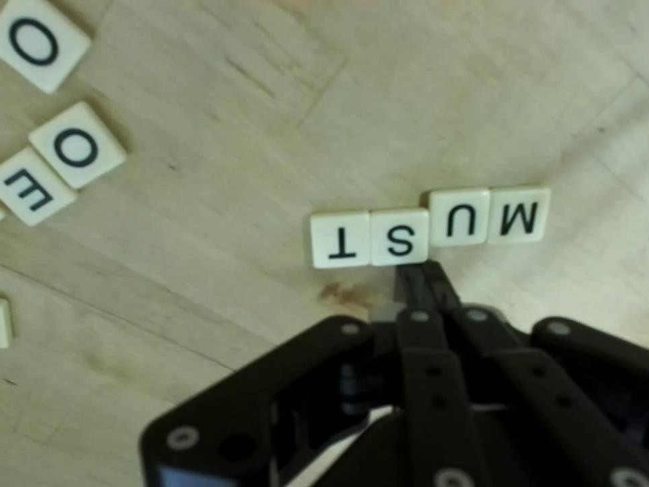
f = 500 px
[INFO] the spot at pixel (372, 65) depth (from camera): 5.3 inches
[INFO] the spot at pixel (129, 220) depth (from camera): 6.0 inches
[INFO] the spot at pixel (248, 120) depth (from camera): 5.5 inches
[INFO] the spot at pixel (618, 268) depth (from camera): 6.8 inches
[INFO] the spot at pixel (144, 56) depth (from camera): 5.2 inches
